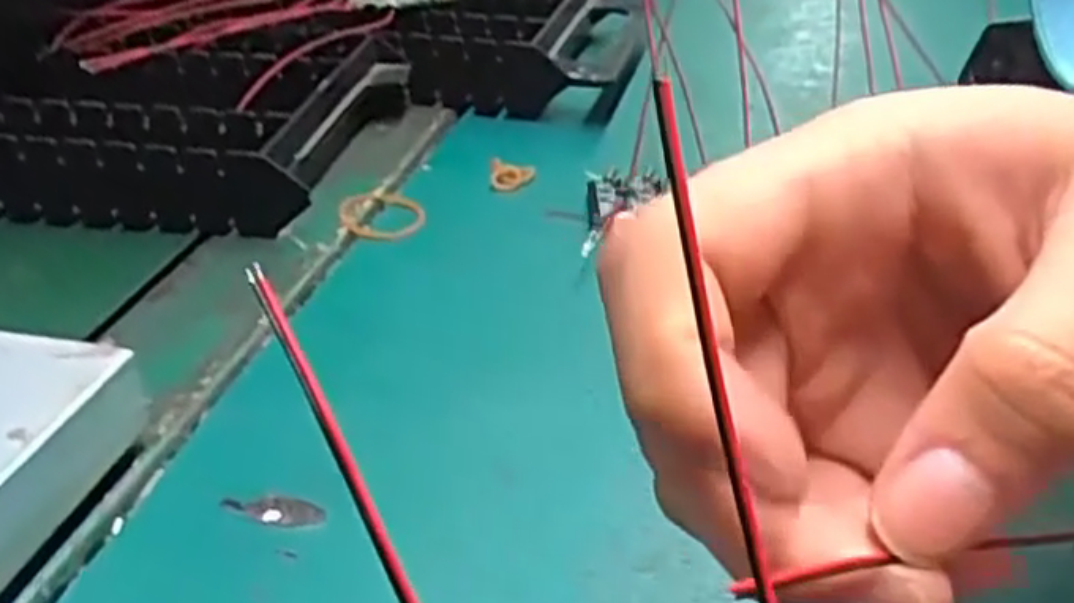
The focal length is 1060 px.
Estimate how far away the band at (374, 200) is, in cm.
40.1
